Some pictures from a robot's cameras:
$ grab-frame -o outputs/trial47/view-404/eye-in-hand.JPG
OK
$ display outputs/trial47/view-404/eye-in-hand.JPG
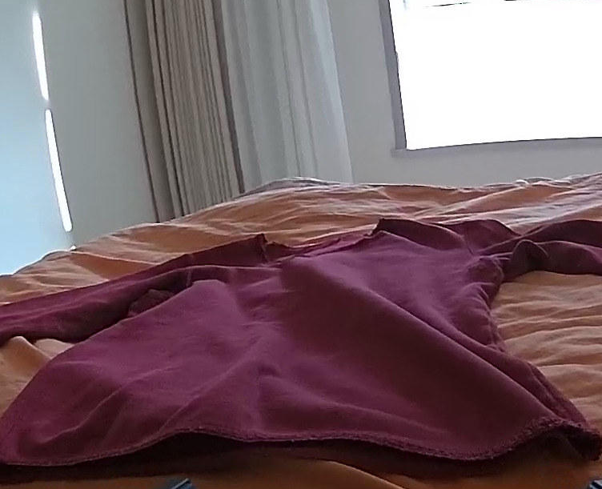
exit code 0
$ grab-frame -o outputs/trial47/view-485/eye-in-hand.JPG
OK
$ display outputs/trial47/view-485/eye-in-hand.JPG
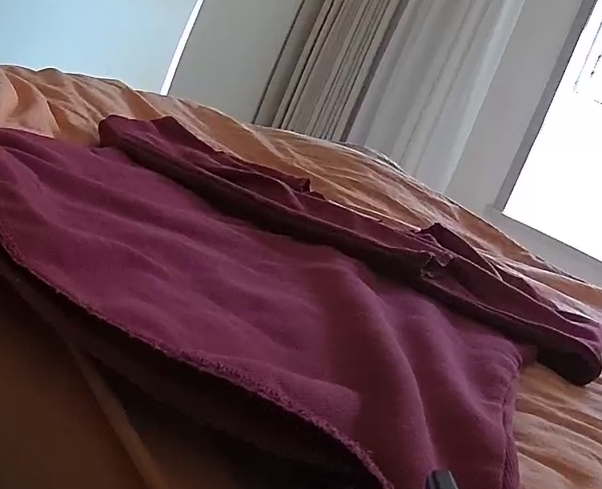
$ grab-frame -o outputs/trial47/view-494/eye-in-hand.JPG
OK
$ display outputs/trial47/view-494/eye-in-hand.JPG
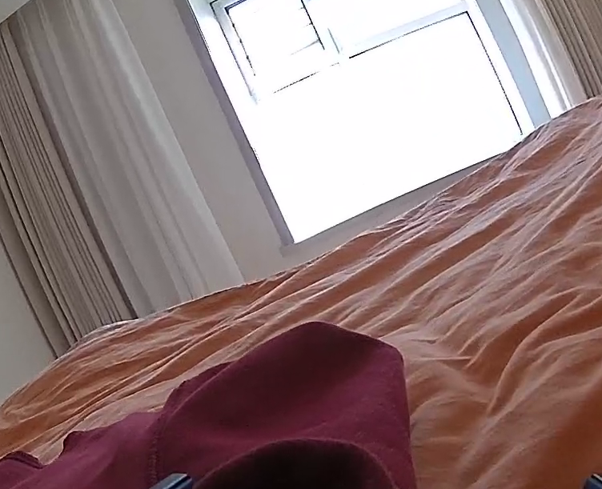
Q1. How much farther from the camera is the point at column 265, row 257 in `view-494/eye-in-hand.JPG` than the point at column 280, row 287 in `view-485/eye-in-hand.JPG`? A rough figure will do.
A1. 252 centimeters.

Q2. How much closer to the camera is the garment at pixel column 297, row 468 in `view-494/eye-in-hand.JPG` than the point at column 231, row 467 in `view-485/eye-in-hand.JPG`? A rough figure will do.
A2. 3 centimeters.

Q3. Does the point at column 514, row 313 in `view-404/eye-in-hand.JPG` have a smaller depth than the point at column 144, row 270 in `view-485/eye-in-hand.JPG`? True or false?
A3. False.

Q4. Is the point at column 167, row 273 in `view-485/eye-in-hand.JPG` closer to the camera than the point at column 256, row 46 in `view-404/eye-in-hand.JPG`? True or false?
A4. True.

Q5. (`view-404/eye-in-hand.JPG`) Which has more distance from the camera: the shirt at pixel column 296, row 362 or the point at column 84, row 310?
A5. The point at column 84, row 310.

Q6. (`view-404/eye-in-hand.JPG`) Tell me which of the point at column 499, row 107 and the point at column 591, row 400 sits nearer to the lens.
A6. The point at column 591, row 400.

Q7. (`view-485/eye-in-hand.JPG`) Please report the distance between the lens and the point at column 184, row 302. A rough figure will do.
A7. 23 centimeters.

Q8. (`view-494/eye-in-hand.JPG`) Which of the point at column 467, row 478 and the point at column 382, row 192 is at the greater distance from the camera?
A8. The point at column 382, row 192.

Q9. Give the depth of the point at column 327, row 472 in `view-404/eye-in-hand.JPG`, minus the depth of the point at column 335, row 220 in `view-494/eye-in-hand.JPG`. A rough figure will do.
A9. -266 centimeters.

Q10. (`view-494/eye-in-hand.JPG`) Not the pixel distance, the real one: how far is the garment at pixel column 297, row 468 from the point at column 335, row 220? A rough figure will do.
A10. 281 centimeters.

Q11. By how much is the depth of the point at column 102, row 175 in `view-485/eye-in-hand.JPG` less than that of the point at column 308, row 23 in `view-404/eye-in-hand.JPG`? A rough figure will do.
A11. 244 centimeters.

